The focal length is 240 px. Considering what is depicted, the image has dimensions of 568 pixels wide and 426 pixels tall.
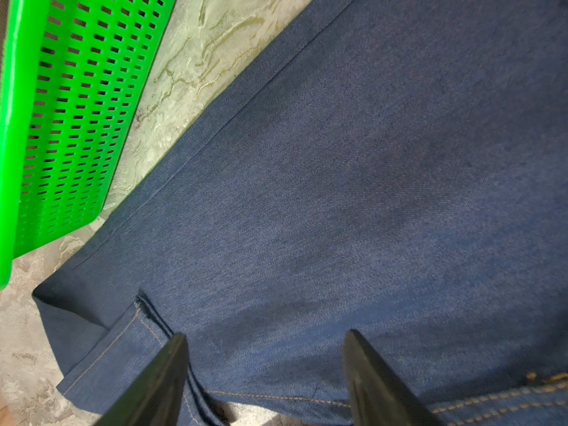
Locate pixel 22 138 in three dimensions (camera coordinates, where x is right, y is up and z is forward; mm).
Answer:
(-139, 37, 115)

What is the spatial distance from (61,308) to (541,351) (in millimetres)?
459

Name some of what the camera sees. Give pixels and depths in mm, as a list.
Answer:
- green basket [67, 110]: 139 mm
- denim [344, 185]: 149 mm

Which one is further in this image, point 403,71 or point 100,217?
point 100,217

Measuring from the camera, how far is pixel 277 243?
17.2cm

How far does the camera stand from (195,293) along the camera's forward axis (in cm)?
21.2

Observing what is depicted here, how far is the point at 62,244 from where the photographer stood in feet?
0.95

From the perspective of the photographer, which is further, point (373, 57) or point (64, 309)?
point (64, 309)

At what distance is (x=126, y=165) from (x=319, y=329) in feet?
0.71

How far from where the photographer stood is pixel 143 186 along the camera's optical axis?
21.3cm

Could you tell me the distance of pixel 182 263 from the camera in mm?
211

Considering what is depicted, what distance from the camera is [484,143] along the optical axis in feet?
0.40

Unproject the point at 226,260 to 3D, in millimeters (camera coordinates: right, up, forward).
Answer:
(-48, -36, 192)

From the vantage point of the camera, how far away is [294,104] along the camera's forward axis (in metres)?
0.15

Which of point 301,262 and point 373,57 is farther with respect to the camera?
point 301,262

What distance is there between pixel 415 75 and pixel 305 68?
5.9cm

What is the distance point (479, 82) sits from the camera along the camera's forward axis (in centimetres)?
12.0

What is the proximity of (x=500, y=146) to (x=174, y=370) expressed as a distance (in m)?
0.16
